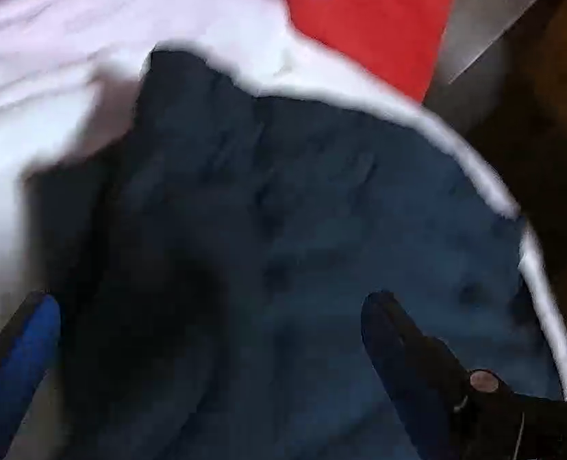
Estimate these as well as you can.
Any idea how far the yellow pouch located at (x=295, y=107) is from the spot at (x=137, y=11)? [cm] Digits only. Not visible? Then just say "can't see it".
can't see it
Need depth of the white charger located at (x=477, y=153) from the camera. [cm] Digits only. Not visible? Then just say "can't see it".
can't see it
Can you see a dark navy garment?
Yes.
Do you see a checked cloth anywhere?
No.
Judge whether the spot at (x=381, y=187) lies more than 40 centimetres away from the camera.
No.
